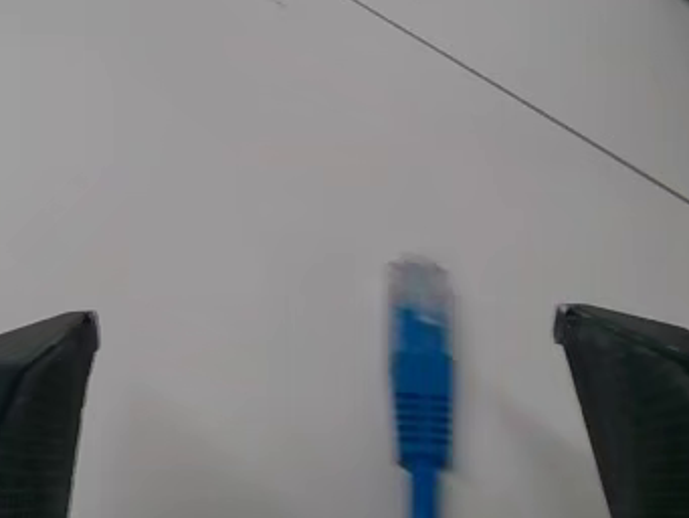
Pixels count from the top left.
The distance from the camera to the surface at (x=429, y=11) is 0.240 metres.
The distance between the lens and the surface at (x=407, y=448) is 0.153 metres.
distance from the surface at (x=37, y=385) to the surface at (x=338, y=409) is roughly 0.085 metres
